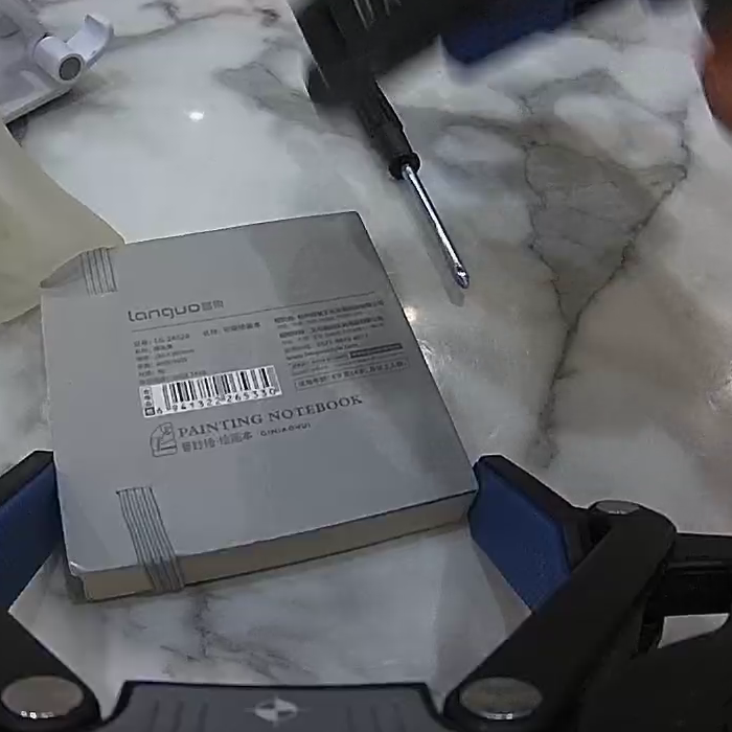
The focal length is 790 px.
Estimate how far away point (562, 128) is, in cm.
24.7
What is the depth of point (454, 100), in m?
0.256
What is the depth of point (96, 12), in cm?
30.2
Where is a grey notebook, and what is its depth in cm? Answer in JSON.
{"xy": [249, 409], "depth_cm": 15.0}
